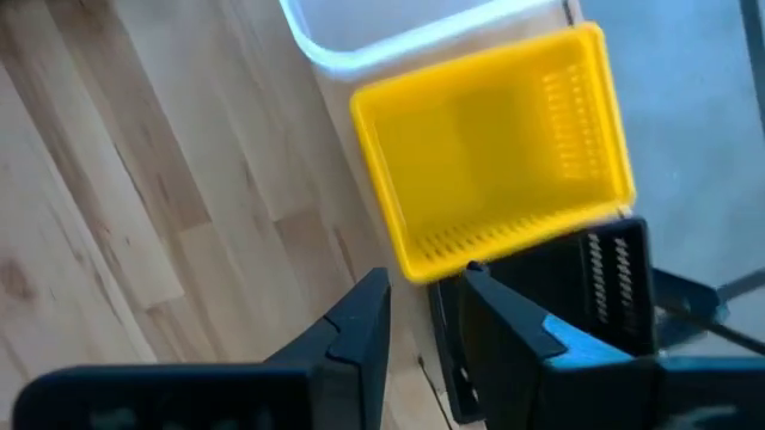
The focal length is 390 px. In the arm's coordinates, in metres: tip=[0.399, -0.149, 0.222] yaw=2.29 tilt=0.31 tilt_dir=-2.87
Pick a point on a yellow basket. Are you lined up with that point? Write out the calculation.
Yellow basket: at (490, 129)
Where the gripper would land: (365, 217)
Error right in the picture ≈ 0.099 m
Error up in the picture ≈ 0.073 m
Picture right, in the arm's axes = (cos(yaw), sin(yaw)) = (cos(2.29), sin(2.29)) = (-0.659, 0.752)
Picture up, in the arm's axes = (-sin(yaw), cos(yaw)) = (-0.752, -0.659)
Move = error right × picture right + error up × picture up = 0.099 × (-0.659, 0.752) + 0.073 × (-0.752, -0.659) = (-0.120, 0.026) m
Goal = tip + move = (0.399, -0.149) + (-0.120, 0.026) = (0.279, -0.123) m
Length of the move = √((-0.120)² + 0.026²) = 0.123 m
Lined up (within 0.02 m)? 0.123 ≥ 0.02, so no
